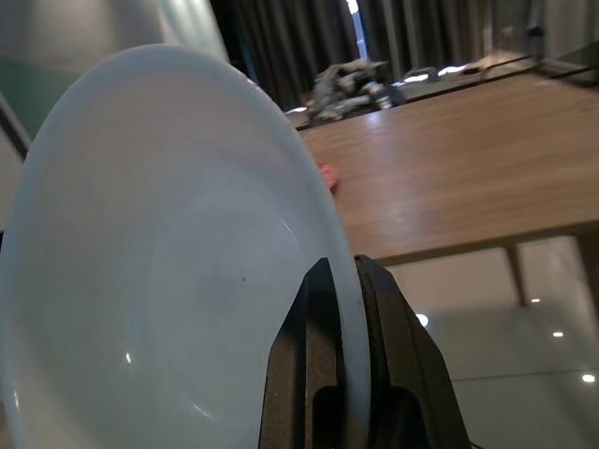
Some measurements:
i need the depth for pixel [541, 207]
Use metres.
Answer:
0.423
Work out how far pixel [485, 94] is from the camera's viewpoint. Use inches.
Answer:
34.2
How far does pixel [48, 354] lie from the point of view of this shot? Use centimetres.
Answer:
13.5
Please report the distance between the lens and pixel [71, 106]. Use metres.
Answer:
0.116
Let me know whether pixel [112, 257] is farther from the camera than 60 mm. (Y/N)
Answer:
Y
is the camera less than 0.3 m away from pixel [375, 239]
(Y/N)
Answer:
N
